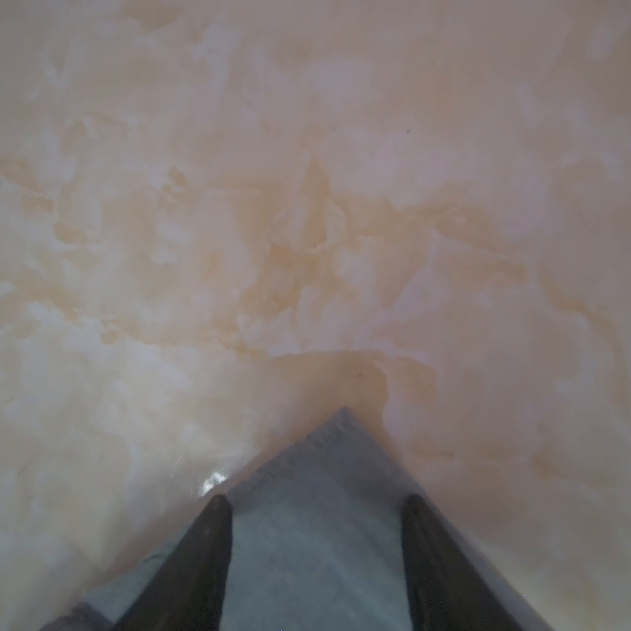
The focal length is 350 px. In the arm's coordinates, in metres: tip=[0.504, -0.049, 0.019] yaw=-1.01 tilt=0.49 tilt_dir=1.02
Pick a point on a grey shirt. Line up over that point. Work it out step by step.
Grey shirt: pixel (313, 546)
Spot straight below the gripper: (317, 501)
Gap right in the picture ≈ -0.001 m
Gap up in the picture ≈ -0.013 m
Picture right, in the arm's axes = (cos(yaw), sin(yaw)) = (cos(-1.01), sin(-1.01)) = (0.532, -0.847)
Picture up, in the arm's axes = (-sin(yaw), cos(yaw)) = (0.847, 0.532)
Move = gap right × picture right + gap up × picture up = -0.001 × (0.532, -0.847) + (-0.013) × (0.847, 0.532) = (-0.012, -0.006) m
Target = tip + move = (0.504, -0.049) + (-0.012, -0.006) = (0.492, -0.055) m
Distance to move = √((-0.012)² + (-0.006)²) = 0.013 m
Lined up before moving (within 0.02 m)? 0.013 < 0.02, so yes
